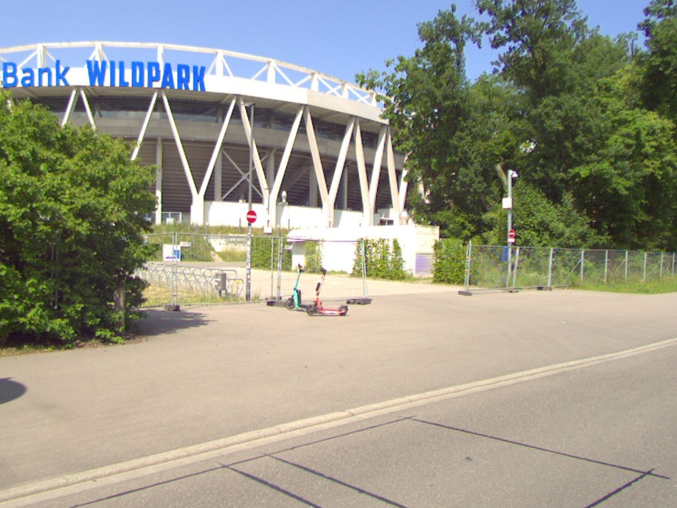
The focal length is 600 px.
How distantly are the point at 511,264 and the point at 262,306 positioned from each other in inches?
741

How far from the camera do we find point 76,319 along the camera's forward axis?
9.24 metres

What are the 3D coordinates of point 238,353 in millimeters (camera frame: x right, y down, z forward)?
(-1570, 1495, 9191)

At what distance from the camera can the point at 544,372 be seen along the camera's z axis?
9.14 metres

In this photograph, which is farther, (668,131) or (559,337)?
(668,131)

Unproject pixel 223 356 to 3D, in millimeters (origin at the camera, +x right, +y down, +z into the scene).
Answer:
(-1745, 1486, 8847)

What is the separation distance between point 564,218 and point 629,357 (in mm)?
28229

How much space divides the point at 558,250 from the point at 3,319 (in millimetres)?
31331

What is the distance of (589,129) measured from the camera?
3638 centimetres

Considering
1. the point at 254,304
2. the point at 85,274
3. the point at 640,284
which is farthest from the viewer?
the point at 640,284

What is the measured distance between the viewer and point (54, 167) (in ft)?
31.7

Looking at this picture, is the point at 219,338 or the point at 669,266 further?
the point at 669,266

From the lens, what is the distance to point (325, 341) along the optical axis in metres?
10.9

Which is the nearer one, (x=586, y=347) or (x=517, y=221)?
(x=586, y=347)

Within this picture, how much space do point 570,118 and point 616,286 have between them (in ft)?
31.4

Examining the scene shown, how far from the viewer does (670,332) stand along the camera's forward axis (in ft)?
50.2

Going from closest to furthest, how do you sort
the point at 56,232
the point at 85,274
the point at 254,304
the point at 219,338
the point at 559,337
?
the point at 56,232
the point at 85,274
the point at 219,338
the point at 559,337
the point at 254,304

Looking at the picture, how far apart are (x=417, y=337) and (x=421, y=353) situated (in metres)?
2.17

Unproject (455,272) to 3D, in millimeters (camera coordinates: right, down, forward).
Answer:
(5897, 968, 32073)

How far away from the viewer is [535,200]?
117ft

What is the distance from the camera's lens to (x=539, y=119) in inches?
1595

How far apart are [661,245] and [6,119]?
169 ft

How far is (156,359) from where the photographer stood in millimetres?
8396
